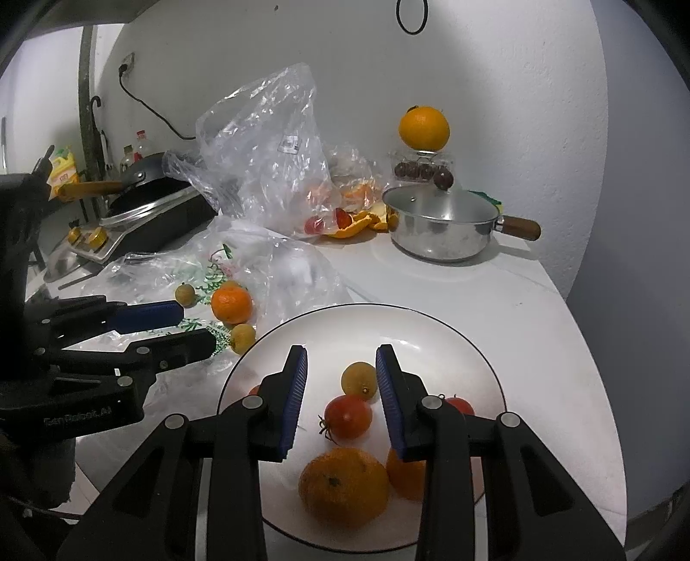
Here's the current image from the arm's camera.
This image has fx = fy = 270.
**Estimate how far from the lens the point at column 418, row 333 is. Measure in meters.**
Approximately 0.193 metres.

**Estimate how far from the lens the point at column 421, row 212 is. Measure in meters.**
Approximately 0.348 metres.

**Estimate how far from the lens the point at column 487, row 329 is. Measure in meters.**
Approximately 0.220 metres.

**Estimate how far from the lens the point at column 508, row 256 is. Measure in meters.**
Approximately 0.329 metres.

